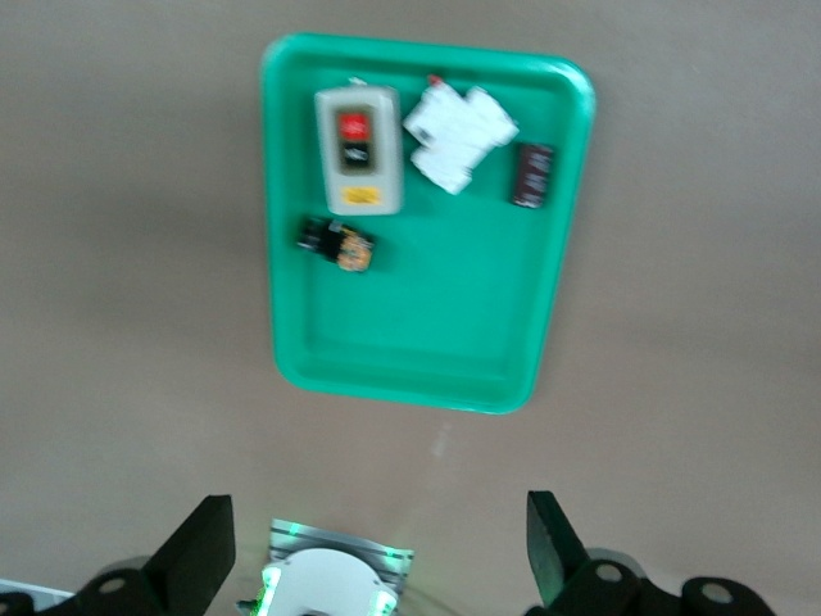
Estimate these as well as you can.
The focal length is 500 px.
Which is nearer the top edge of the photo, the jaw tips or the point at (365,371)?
the point at (365,371)
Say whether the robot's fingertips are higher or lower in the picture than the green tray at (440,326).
lower
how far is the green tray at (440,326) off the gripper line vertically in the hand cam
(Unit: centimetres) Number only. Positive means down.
-2.0
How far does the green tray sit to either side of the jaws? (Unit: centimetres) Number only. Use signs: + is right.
3.6
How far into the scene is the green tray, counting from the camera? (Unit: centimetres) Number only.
49.6
